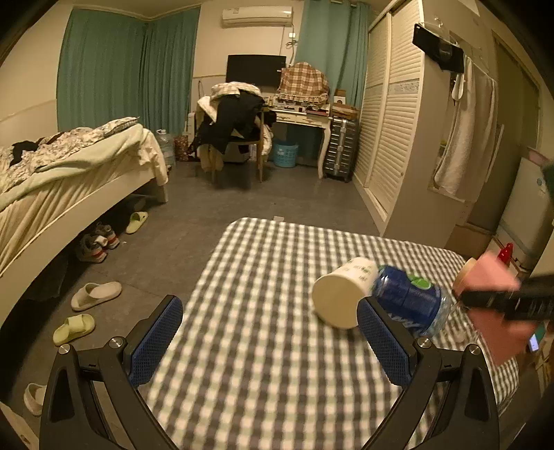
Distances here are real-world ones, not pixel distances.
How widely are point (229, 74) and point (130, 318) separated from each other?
277.4cm

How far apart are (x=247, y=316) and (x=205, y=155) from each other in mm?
1934

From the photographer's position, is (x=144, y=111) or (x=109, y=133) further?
(x=144, y=111)

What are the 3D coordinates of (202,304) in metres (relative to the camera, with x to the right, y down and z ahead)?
(-0.082, 0.082, 0.241)

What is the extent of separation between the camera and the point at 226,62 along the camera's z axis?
1997mm

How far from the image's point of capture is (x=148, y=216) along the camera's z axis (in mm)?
1346

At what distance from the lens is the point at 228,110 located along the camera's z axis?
1.320 m

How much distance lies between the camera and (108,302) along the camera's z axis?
729 mm

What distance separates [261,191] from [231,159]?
81.5 centimetres

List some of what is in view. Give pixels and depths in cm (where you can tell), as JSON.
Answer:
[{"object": "checked tablecloth", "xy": [263, 363], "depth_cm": 18.9}, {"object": "bed", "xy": [69, 183]}, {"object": "blue-labelled plastic bottle", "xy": [409, 299], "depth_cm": 20.1}, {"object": "wardrobe", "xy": [398, 138], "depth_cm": 121.1}, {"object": "white paper cup", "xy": [341, 293], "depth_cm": 21.4}]

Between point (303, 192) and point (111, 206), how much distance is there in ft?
5.096

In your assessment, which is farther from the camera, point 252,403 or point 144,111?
point 144,111

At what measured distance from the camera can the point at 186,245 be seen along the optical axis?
1140mm

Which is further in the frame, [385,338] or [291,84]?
[291,84]

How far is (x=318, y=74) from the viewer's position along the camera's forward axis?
192.0 centimetres

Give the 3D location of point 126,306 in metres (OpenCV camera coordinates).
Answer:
(-0.622, 0.303, 0.742)

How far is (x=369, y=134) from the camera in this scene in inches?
71.44

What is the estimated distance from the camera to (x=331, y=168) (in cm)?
222.7
